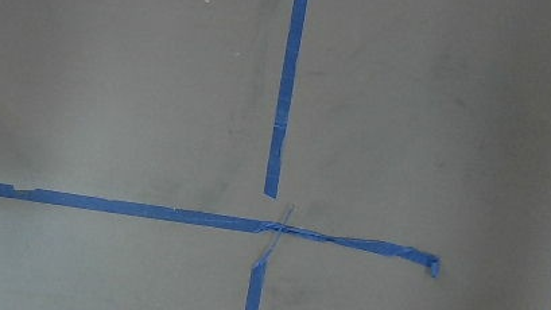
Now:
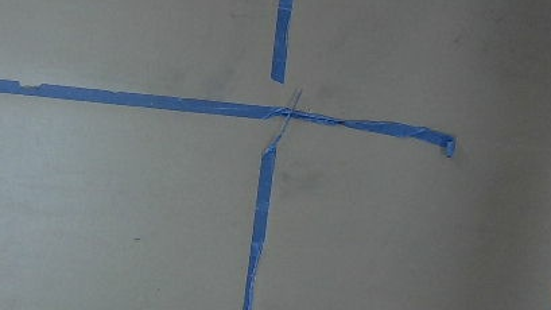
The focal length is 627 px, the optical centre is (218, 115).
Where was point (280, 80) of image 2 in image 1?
[273, 195]
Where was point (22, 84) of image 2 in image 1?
[15, 188]
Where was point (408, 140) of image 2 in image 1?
[395, 259]
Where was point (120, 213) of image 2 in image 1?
out of view
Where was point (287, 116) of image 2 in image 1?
[278, 231]
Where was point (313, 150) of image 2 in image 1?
[302, 265]
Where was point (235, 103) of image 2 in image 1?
[227, 215]
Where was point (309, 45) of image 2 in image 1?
[301, 162]
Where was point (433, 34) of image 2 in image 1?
[419, 158]
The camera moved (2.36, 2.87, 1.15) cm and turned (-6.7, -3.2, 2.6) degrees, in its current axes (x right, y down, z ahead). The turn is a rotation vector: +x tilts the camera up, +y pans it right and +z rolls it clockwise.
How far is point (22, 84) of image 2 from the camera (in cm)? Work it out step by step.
Same point in image 1: (15, 188)
Lens distortion: small
With the camera's turn undone = (15, 188) rotated by (6.7, 3.2, -2.6) degrees = (56, 122)
Disparity in y = 122 − 84 = 38 px
Pixels from centre = 122 − 115 = 7 px
Depth = (focal length × move down − pixels from centre × move ahead) ÷ disparity = (627 × 2.87 − 7 × 1.15) ÷ 38 = (1799.49 − 8.05) ÷ 38 = 1791.44 ÷ 38 = 47.1 cm
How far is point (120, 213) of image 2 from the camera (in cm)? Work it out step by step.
Same point in image 1: out of view, so can't triangulate
Depth by eye ≈ 48.5 cm
